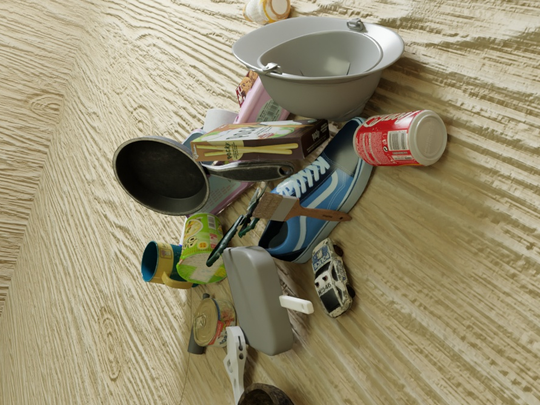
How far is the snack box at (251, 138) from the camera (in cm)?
84.7
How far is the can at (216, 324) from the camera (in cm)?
99.7
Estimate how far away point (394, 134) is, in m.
0.65
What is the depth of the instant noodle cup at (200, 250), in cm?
104.1
